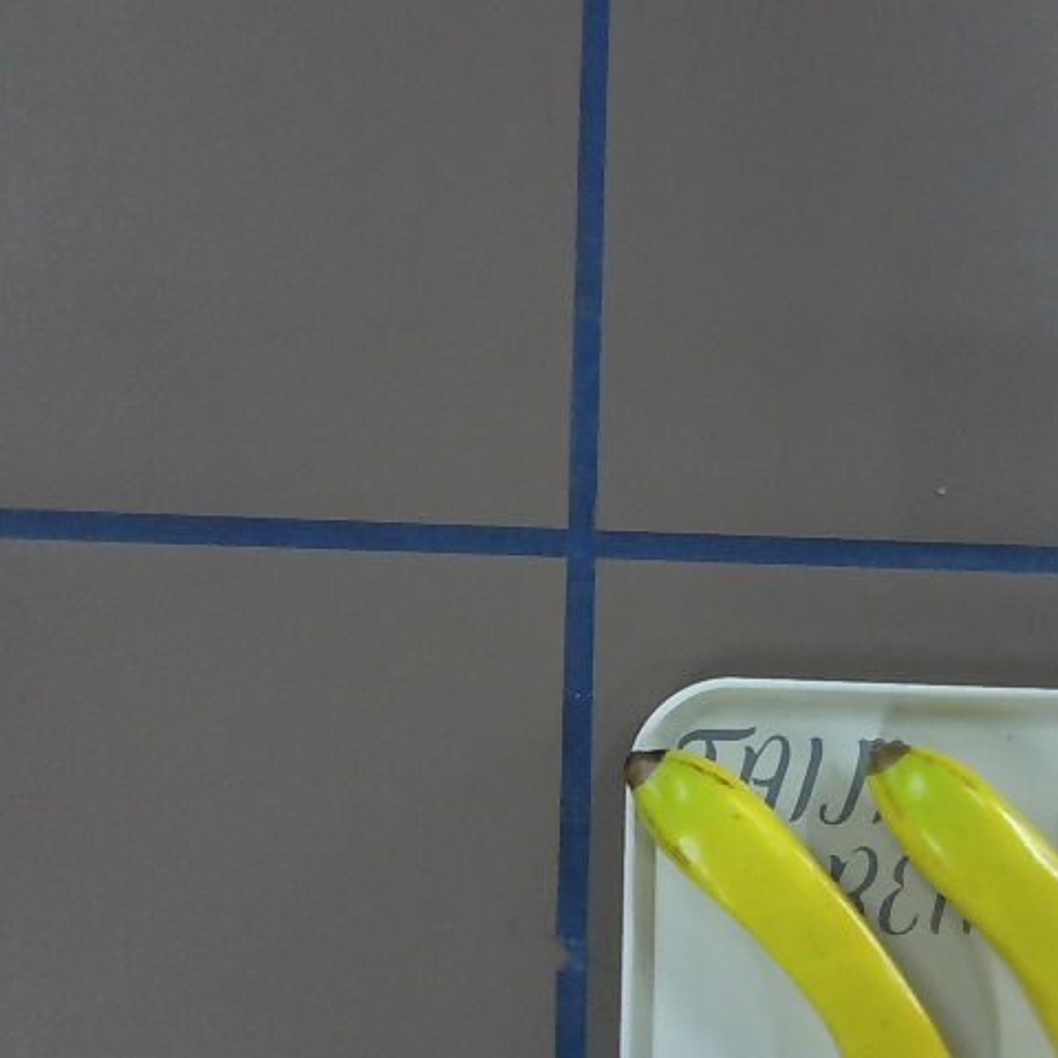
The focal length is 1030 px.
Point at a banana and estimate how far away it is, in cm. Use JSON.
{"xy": [704, 816], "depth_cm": 31.1}
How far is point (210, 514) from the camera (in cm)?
34.7
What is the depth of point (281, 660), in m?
0.34
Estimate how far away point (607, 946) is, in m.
0.34
